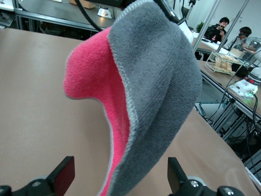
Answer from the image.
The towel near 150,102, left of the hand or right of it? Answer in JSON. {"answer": "right"}
